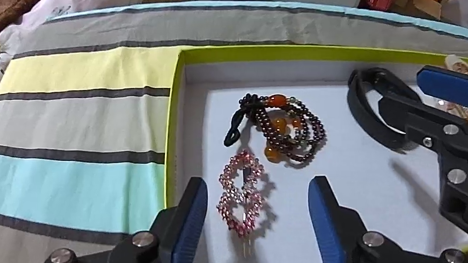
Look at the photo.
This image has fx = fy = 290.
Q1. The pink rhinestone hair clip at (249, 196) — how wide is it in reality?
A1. 0.8 in

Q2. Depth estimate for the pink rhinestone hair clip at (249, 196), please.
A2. 6.2 in

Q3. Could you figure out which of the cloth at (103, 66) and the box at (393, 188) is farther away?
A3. The cloth

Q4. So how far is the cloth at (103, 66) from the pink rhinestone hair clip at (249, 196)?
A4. 6.0 in

